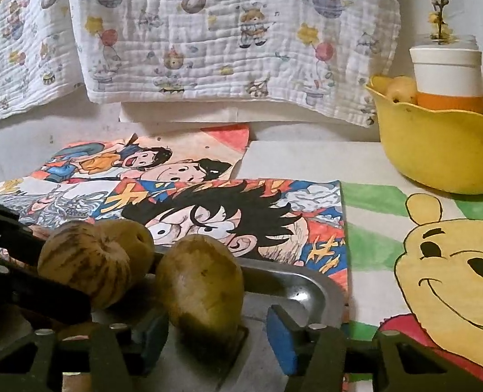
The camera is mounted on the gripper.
distance camera to the yellow bowl near (446, 151) (centimetres): 27.6
measured depth of point (317, 71) (centimetres): 41.6
the white-and-orange cup near (444, 79) camera range (centimetres): 27.8
point (359, 73) distance to camera (centimetres): 40.5
the yellow-green pear-like fruit near (200, 290) z-depth (centimetres): 16.9
